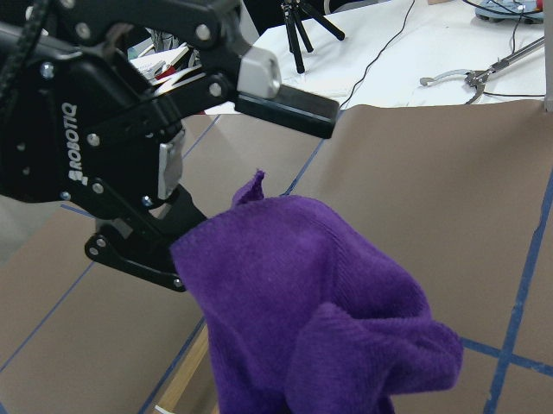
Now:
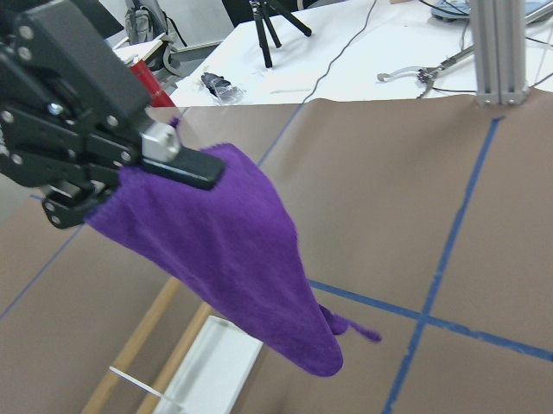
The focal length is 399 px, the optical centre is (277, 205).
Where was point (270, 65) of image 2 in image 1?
[303, 71]
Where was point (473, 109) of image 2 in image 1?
[540, 115]
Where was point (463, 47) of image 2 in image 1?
[514, 49]
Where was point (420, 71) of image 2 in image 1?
[467, 74]
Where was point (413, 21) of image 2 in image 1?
[455, 22]
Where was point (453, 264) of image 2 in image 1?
[535, 293]
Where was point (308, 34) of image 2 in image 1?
[341, 38]
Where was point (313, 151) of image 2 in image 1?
[358, 162]
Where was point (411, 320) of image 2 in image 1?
[491, 358]
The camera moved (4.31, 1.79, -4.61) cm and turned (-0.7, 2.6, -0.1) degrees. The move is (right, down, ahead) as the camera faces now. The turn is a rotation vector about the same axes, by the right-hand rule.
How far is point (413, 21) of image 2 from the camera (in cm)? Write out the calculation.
In image 1: (455, 22)
Lens distortion: small
Without the rotation = (455, 22) rotated by (0.7, -2.6, 0.1) degrees = (435, 20)
Parallax in x = 435 - 413 = 22 px
Pixels from centre = 435 - 277 = 158 px
Depth = (focal length * move right - pixels from centre * move ahead) / parallax = (399 * 4.31 - 158 * (-4.61)) / 22 = (1719.69 - (-728.38)) / 22 = 2448.07 / 22 = 111.3 cm
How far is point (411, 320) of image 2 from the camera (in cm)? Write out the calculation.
In image 1: (491, 358)
Lens distortion: small
Without the rotation = (491, 358) rotated by (0.7, -2.6, 0.1) degrees = (467, 349)
Parallax in x = 467 - 411 = 56 px
Pixels from centre = 467 - 277 = 190 px
Depth = (focal length * move right - pixels from centre * move ahead) / parallax = (399 * 4.31 - 190 * (-4.61)) / 56 = (1719.69 - (-875.9)) / 56 = 2595.59 / 56 = 46.3 cm
